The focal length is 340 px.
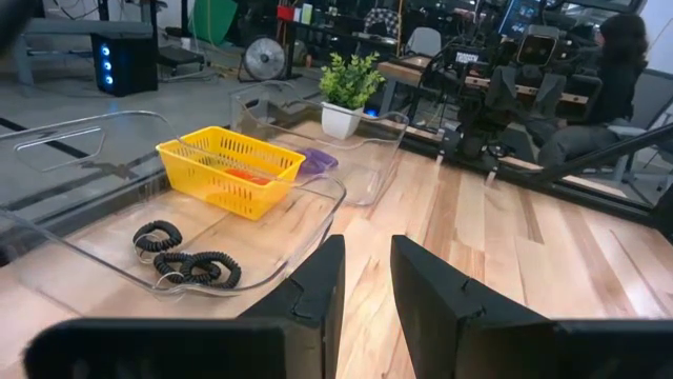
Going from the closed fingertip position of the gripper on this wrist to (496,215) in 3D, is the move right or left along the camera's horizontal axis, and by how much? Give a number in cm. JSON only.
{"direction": "right", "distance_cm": 24.7}

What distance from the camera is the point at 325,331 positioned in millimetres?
62

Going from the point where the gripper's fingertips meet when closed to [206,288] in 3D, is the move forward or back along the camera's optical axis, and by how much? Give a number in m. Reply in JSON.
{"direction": "forward", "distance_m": 0.189}

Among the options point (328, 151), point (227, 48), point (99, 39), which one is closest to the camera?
point (328, 151)

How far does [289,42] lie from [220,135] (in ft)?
14.261

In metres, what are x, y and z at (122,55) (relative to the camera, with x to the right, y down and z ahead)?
(-1.908, -1.212, 2.974)

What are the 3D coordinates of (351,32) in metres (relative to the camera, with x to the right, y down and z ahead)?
(0.162, -1.999, 4.226)

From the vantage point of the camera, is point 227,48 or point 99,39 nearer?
point 99,39

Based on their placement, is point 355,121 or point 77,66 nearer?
point 355,121

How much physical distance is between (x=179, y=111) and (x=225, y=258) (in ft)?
10.138

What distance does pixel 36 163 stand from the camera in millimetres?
310

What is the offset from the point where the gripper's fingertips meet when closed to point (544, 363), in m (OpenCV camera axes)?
(0.014, 0.001, -0.070)

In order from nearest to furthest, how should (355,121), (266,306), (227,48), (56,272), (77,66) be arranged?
(266,306), (56,272), (355,121), (77,66), (227,48)

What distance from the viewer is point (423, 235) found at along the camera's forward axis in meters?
0.458

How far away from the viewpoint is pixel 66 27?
278.0cm

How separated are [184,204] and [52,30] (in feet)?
11.112

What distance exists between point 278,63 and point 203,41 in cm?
147.3

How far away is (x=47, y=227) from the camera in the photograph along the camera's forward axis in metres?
0.317

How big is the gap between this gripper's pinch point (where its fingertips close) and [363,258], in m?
0.287

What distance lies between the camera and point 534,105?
0.520m

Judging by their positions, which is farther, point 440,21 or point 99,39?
point 440,21

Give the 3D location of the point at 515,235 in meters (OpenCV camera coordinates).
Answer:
(0.265, 0.064, 0.507)

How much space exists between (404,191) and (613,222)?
1.325ft

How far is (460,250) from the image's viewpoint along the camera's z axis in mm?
444

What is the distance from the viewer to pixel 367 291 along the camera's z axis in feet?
1.133

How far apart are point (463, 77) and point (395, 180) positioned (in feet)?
0.674

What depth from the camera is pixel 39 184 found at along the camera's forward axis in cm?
32.2
